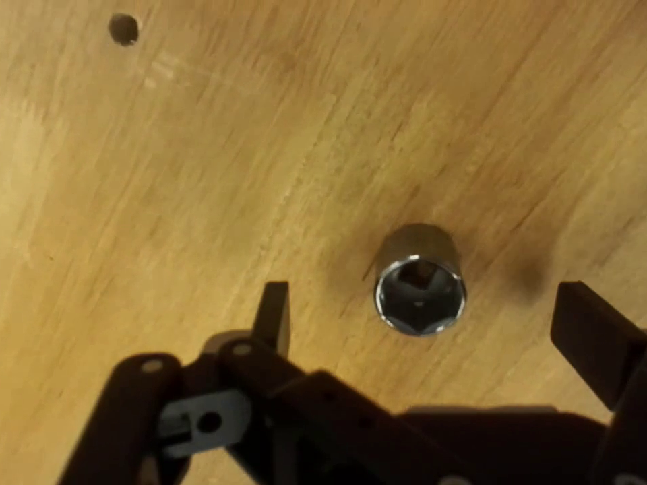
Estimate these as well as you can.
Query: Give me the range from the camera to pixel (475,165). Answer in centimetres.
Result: approx. 15.6 cm
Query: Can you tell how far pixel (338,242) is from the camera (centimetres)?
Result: approx. 17.4 cm
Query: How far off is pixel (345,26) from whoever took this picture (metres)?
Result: approx. 0.148 m
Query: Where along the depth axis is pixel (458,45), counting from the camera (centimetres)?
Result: approx. 14.5 cm
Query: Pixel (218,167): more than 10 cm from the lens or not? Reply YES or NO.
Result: YES
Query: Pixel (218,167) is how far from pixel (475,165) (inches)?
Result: approx. 3.4 in
